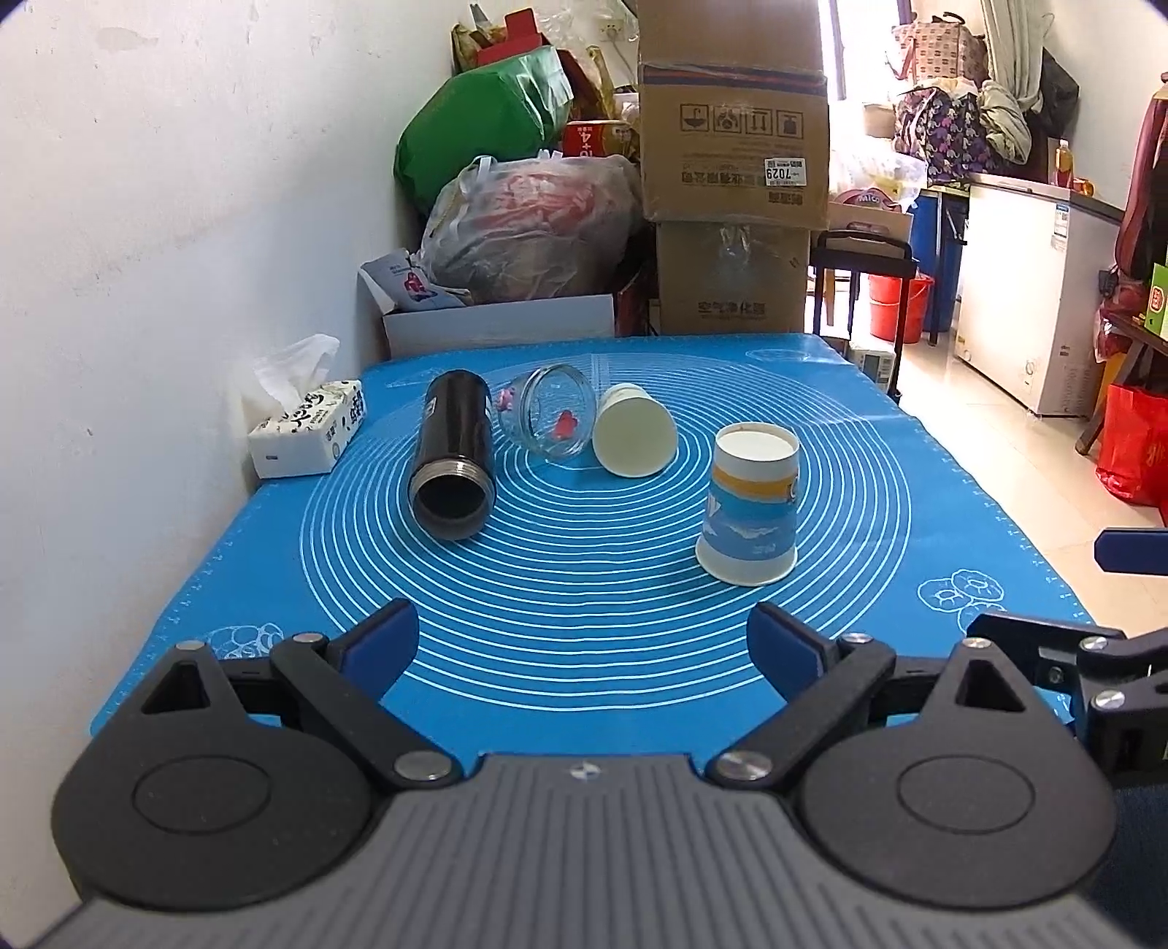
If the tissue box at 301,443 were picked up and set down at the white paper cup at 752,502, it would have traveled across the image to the right.
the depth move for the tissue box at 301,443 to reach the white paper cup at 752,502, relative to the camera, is closer
